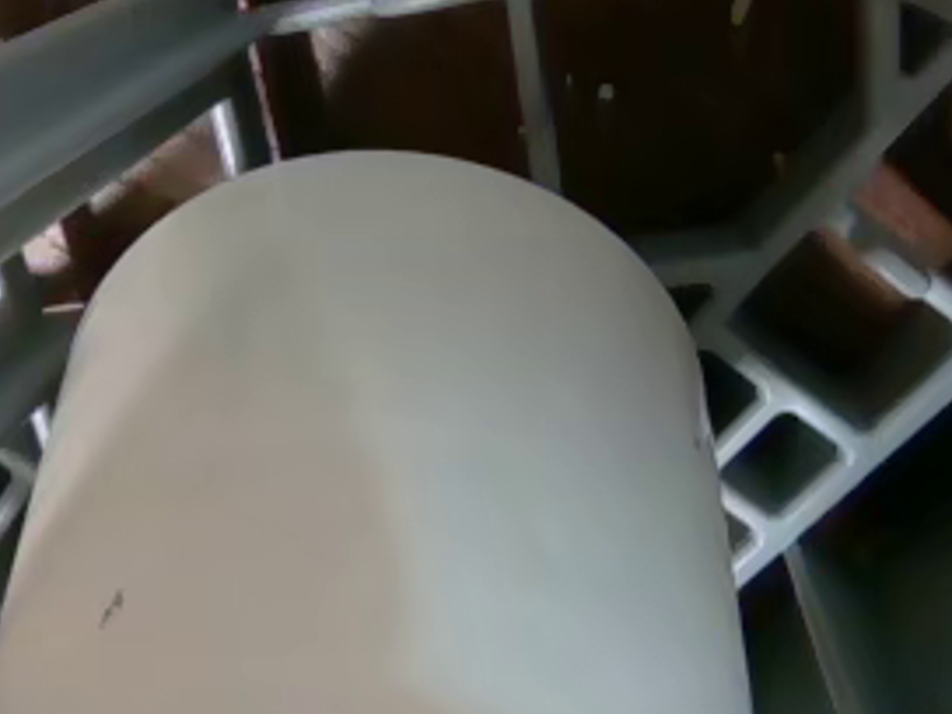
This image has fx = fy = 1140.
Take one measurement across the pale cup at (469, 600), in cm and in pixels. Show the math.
Physical size ≈ 5.8 cm
Edge pixels: (5, 600), (736, 600)
Apparent size = 736 - 5 = 731 px
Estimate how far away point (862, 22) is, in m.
0.130
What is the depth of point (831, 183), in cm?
13.3
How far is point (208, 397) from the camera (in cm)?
8.9
